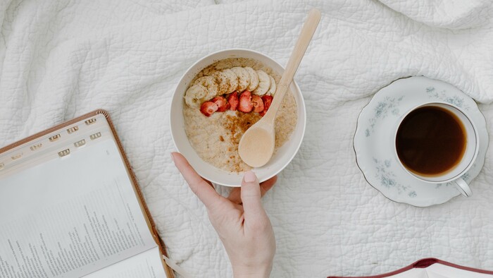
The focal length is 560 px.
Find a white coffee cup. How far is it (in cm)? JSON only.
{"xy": [465, 159], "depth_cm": 61.6}
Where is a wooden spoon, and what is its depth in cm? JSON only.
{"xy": [265, 127], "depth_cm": 61.7}
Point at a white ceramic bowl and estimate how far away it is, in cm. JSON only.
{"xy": [210, 168], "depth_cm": 64.0}
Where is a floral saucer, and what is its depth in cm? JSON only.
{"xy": [383, 138], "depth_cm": 64.2}
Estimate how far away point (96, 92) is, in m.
0.673
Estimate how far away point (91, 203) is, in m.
0.665
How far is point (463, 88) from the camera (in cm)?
66.3
